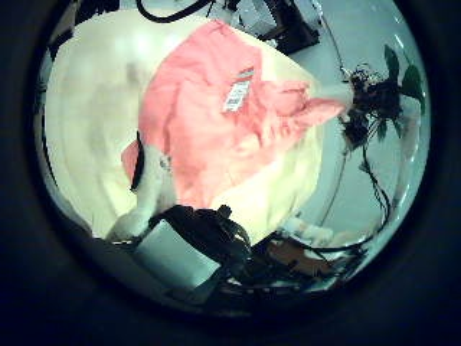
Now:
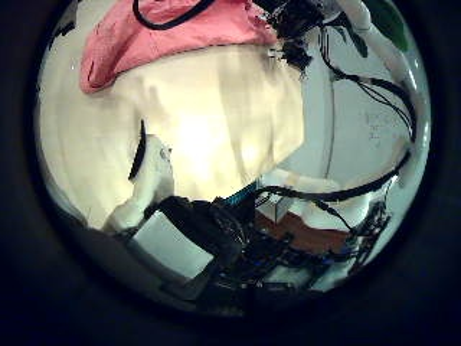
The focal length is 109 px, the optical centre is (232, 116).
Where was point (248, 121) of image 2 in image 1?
[284, 197]
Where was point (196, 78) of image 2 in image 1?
[261, 185]
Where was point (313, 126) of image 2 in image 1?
[325, 167]
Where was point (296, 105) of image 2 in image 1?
[316, 165]
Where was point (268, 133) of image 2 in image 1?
[294, 197]
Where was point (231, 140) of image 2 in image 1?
[271, 213]
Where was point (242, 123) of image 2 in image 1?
[280, 200]
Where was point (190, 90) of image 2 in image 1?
[256, 195]
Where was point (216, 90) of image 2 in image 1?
[271, 187]
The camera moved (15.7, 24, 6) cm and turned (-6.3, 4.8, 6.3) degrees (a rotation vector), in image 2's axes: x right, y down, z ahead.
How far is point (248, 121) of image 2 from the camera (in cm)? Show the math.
Match in image 1: (284, 197)
Lens distortion: too large to triangulate
Depth by eye ≈ 32.7 cm
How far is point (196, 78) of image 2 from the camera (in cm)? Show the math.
Match in image 1: (261, 185)
Lens distortion: too large to triangulate
Depth by eye ≈ 23.3 cm
